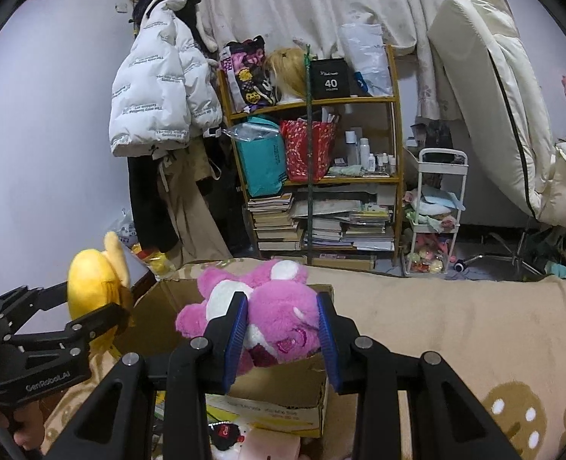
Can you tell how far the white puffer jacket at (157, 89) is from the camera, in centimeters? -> about 58 centimeters
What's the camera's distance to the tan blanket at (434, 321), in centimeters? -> about 29 centimeters
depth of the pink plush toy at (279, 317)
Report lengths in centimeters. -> about 11 centimeters
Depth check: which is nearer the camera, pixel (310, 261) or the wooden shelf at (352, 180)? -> the wooden shelf at (352, 180)
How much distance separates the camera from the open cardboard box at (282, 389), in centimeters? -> about 14 centimeters
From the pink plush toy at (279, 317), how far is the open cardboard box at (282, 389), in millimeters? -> about 83 millimeters
